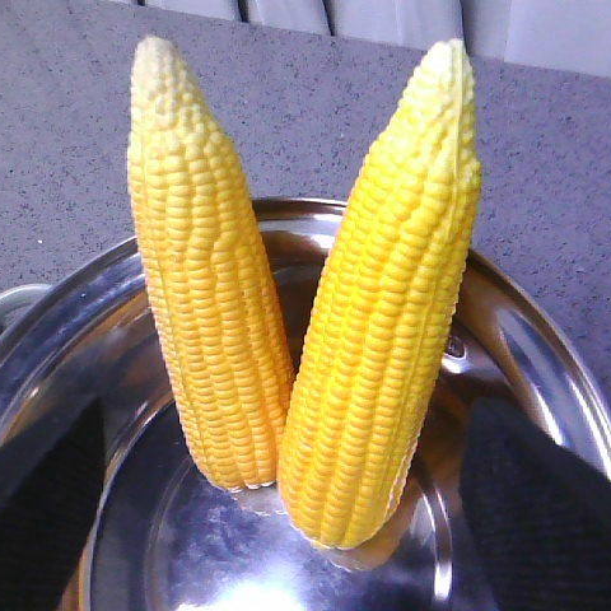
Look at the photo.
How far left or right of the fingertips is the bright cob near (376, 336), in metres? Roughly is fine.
Right by 0.03 metres

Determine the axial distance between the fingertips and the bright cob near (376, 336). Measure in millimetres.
74 millimetres

